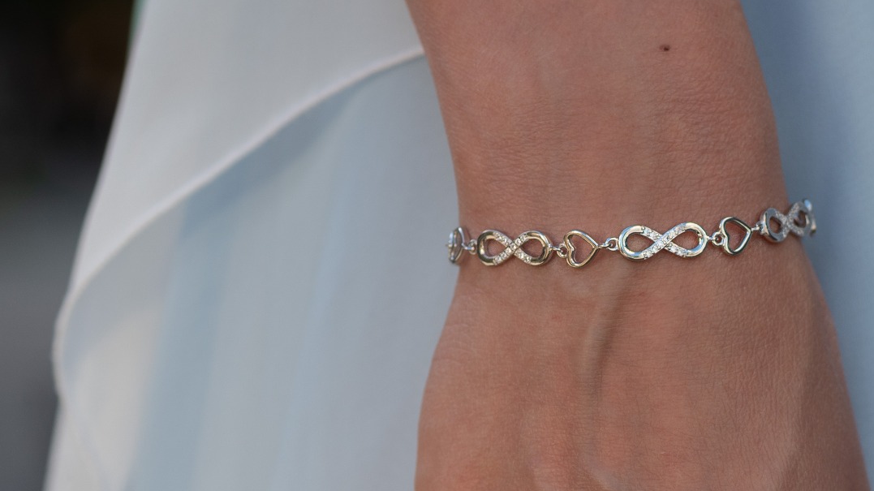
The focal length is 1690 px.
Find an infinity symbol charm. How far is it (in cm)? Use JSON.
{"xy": [662, 240], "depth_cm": 28.5}
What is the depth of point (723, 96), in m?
0.291
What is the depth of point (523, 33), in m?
0.296
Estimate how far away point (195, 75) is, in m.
0.384
